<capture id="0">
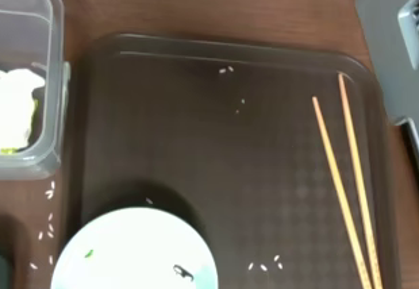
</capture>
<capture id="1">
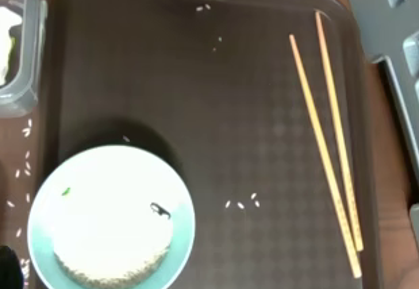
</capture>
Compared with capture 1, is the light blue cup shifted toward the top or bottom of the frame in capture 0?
bottom
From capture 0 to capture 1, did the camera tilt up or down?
down
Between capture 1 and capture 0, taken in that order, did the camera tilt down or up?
up
